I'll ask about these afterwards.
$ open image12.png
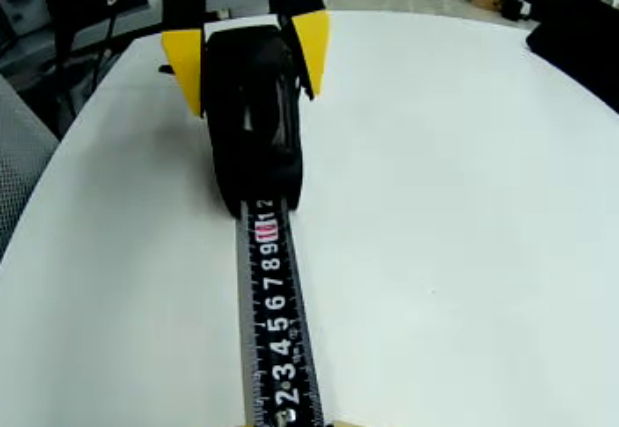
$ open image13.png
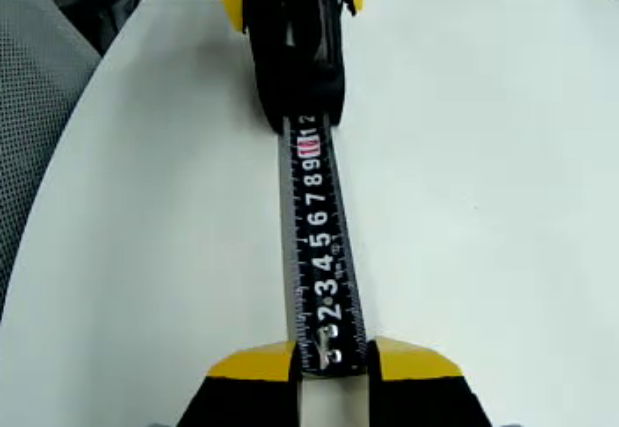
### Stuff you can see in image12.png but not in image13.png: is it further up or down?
Up

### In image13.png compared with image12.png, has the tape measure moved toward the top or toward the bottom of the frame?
Toward the top

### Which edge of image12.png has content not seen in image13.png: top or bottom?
Top

